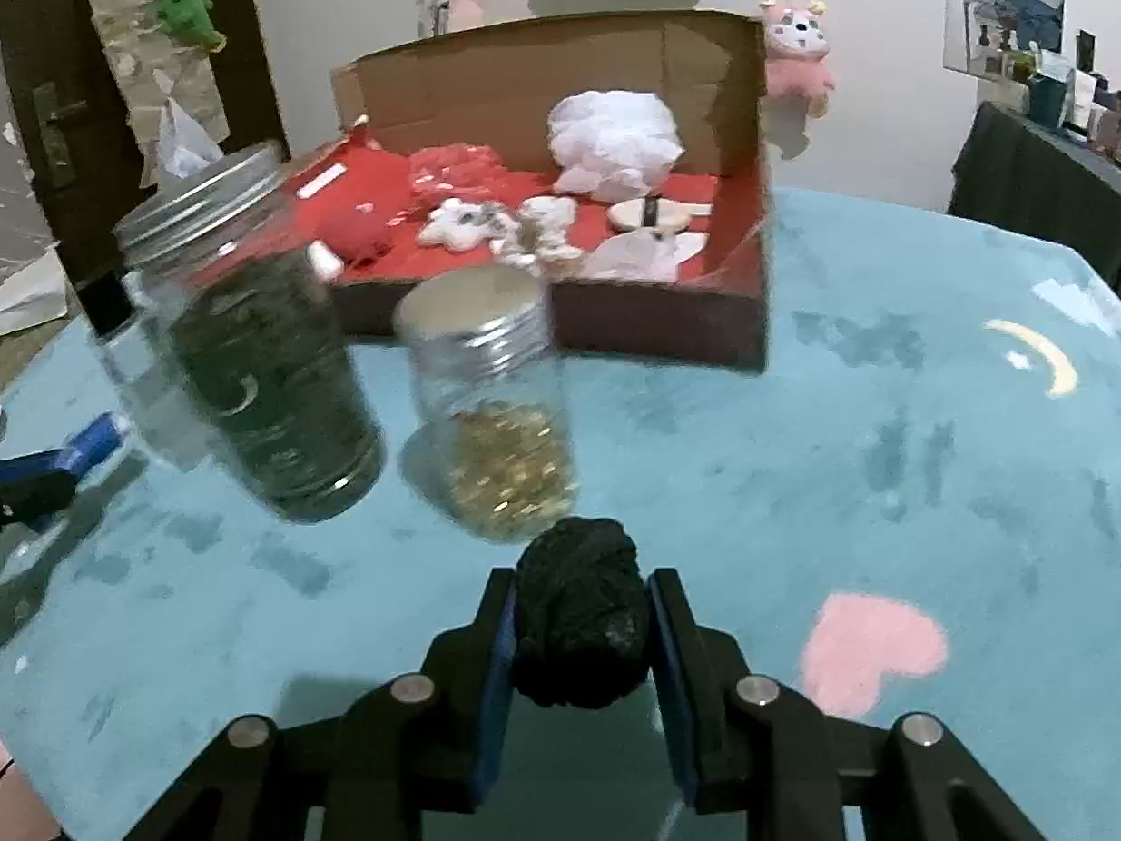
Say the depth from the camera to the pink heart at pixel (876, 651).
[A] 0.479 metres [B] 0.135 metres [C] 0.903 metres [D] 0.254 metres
[B] 0.135 metres
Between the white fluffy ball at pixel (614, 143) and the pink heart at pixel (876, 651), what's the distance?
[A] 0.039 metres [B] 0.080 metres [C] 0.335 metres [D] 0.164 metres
[C] 0.335 metres
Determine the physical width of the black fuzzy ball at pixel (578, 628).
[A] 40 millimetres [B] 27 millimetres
[B] 27 millimetres
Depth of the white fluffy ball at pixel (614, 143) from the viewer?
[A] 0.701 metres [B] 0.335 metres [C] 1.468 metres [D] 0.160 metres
[B] 0.335 metres
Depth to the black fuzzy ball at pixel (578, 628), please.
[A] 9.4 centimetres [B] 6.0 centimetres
[A] 9.4 centimetres
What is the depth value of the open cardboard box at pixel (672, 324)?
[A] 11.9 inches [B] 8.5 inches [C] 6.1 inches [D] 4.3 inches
[B] 8.5 inches
